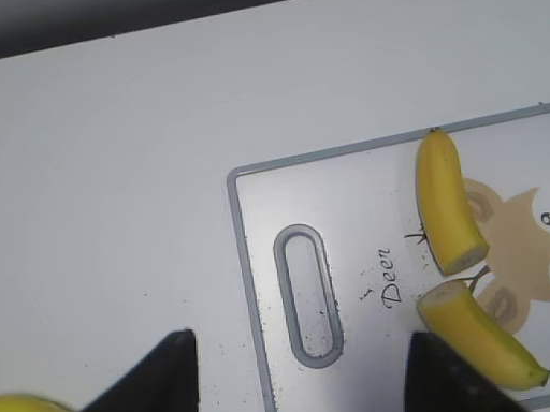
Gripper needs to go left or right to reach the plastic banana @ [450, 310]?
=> Hmm, right.
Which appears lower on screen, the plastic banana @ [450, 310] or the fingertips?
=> The fingertips are lower in the picture.
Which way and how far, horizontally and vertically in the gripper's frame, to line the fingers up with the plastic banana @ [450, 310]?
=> It's 10.3 centimetres to the right and 10.1 centimetres down.
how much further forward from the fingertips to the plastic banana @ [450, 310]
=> Approximately 21.1 centimetres.
